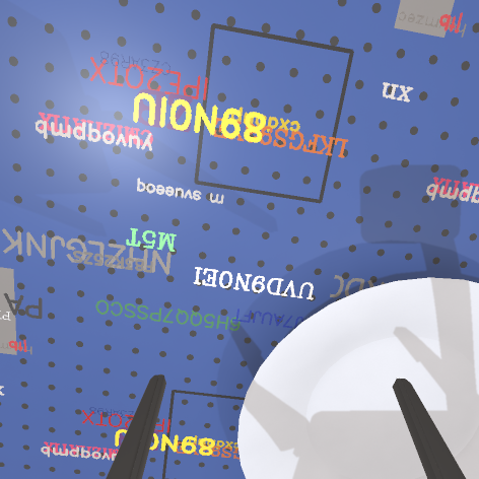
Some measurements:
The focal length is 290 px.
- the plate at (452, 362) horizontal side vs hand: Right.
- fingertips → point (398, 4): 17.2cm.
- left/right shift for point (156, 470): Left: 7.4cm.
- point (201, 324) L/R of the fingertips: Left.
